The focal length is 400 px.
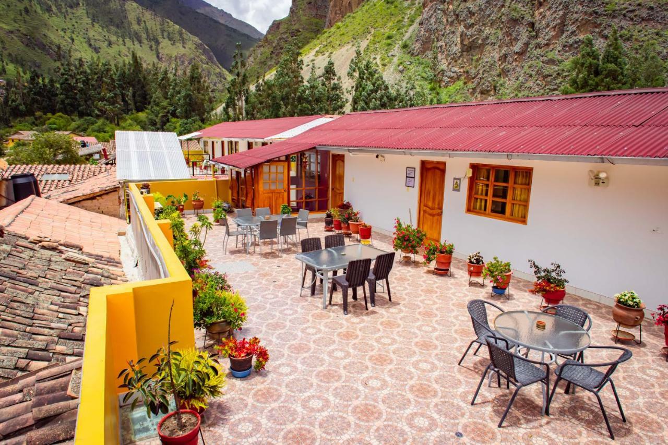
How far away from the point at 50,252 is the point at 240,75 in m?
45.2

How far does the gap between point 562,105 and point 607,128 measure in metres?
2.38

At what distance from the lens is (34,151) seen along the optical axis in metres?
35.2

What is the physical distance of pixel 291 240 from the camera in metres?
12.1

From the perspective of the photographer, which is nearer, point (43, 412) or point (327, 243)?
point (43, 412)

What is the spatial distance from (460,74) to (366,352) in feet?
161

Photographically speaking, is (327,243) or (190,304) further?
(327,243)

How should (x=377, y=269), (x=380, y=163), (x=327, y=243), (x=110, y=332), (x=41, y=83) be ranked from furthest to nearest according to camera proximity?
(x=41, y=83) > (x=380, y=163) > (x=327, y=243) > (x=377, y=269) > (x=110, y=332)

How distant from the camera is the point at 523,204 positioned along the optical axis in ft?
29.2

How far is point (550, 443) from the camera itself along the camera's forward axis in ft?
13.1

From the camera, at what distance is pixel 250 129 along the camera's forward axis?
2627cm

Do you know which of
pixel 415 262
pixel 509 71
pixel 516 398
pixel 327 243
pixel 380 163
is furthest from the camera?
pixel 509 71

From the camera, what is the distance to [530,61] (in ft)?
131

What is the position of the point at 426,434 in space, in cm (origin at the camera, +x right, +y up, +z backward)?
(96, -220, -410)

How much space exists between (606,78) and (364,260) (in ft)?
81.7

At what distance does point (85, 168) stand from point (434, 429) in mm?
25784

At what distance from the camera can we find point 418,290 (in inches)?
324

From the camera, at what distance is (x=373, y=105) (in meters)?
31.9

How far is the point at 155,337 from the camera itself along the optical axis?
4.09 m

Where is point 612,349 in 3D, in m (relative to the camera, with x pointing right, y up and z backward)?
(4.13, -1.89, -5.87)

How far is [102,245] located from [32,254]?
96.5 inches

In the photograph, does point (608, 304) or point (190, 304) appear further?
point (608, 304)

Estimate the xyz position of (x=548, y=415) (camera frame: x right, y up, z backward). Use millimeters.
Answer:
(2385, -2145, -4391)
